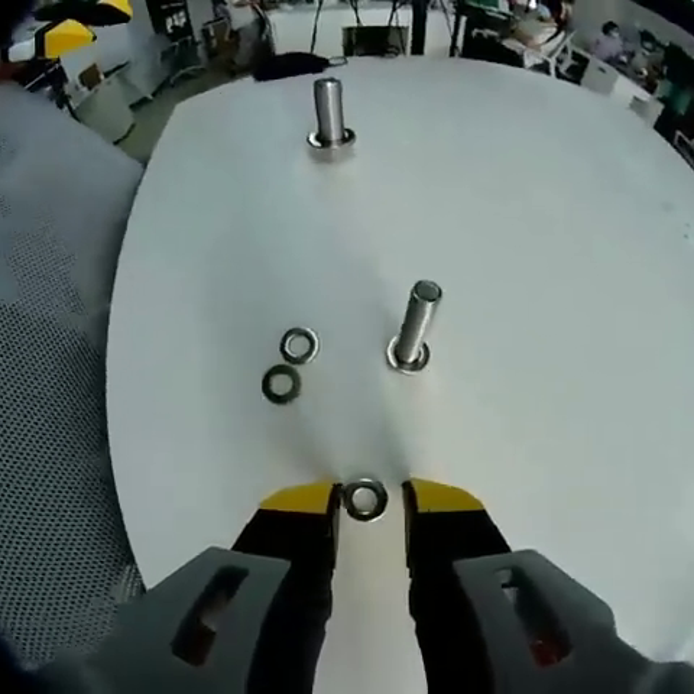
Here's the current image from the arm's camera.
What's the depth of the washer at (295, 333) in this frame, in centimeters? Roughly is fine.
15
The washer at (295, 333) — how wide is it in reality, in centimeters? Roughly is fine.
2
